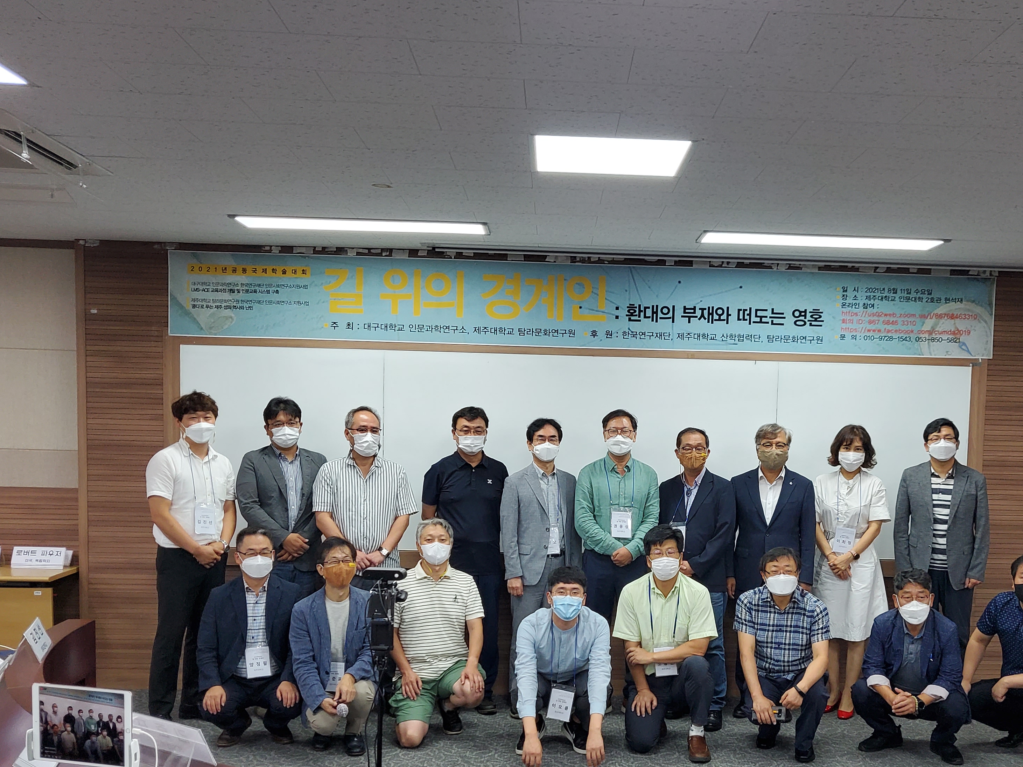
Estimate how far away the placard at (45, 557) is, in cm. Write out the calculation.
Edges: (11, 557), (71, 558)
Physical size: about 35.1 cm
Apparent size = sqrt((71 - 11)^2 + (558 - 557)^2) = 60 px
Focal length: about 1060 px
Distance from the camera = focal length * physical size / apparent size = 1060 * 35.1 / 60 = 620.1 cm
